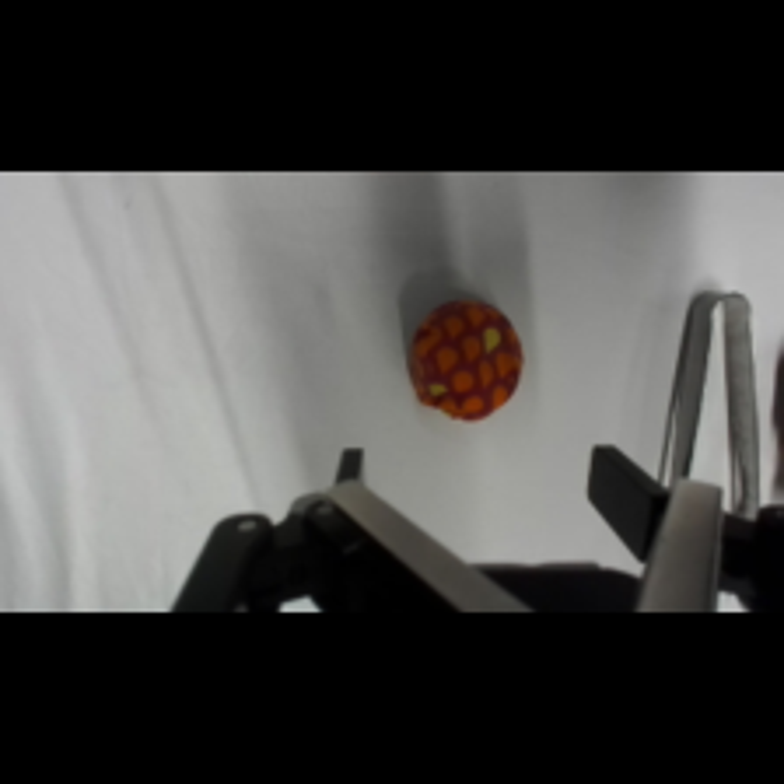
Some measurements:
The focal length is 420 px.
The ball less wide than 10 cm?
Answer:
Yes.
